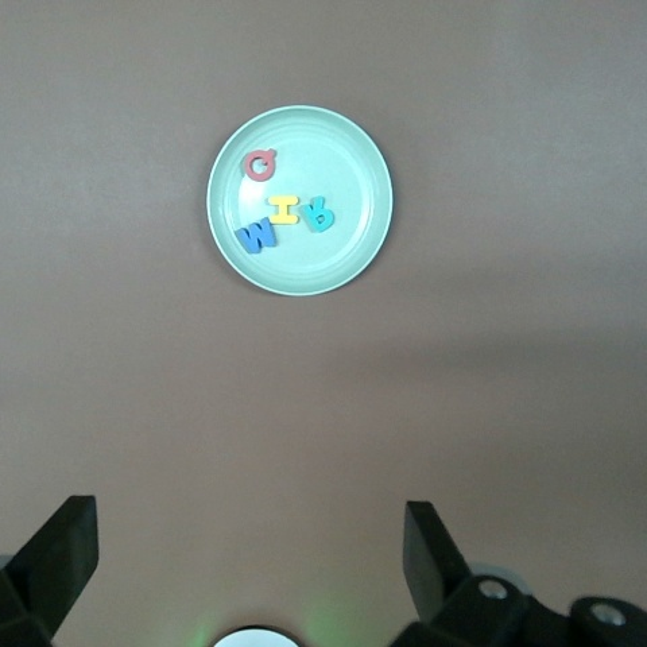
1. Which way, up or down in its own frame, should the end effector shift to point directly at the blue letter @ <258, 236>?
Up.
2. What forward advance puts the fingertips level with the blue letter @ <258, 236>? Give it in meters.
About 0.428 meters.
